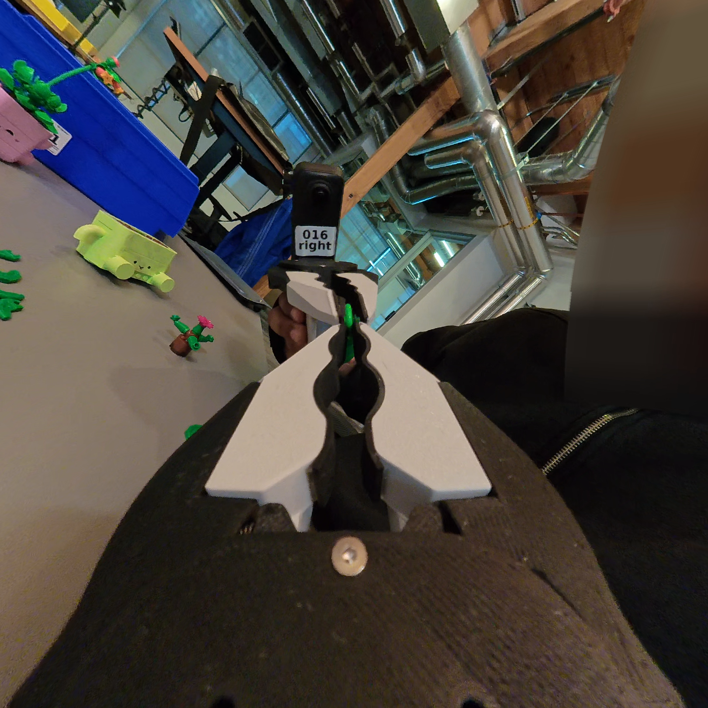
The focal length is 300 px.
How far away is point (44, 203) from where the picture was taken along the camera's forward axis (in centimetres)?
27.4

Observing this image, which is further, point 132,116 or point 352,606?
point 132,116

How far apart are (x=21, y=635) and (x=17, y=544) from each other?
0.027m

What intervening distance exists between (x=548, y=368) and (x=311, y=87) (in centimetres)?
579.3

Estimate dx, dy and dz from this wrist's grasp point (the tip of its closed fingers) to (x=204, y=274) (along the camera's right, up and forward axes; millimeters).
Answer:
(-253, 120, 350)

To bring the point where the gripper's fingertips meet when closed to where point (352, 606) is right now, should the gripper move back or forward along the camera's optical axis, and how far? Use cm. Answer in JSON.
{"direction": "back", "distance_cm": 10.8}

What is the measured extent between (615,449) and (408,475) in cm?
24.4

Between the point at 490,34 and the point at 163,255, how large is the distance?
3.724 meters

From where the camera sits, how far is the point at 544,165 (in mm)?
2329

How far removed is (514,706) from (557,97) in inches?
152.87

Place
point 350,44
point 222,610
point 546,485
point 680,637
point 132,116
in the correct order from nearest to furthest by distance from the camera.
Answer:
point 222,610
point 546,485
point 680,637
point 132,116
point 350,44

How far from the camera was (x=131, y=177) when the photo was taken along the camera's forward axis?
0.363 meters

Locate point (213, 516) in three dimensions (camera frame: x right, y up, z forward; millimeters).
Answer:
(-28, -33, 60)

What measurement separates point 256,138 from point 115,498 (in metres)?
1.744

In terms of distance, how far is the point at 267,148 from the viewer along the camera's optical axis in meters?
1.472

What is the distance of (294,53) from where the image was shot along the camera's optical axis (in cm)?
415.8

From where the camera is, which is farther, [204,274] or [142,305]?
[204,274]

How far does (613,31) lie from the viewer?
2033 millimetres

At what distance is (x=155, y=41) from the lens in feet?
15.579

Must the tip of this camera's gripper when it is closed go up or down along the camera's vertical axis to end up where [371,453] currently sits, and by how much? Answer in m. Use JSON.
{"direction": "down", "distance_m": 0.039}

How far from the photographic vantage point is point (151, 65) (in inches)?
189.93

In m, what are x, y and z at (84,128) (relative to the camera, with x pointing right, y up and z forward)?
(-0.297, 0.248, 0.327)

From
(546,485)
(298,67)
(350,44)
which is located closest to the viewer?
(546,485)

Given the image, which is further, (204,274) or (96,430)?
(204,274)

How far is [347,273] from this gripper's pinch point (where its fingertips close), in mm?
118

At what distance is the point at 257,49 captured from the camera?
4.683 m

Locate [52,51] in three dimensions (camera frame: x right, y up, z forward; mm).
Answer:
(-294, 295, 289)
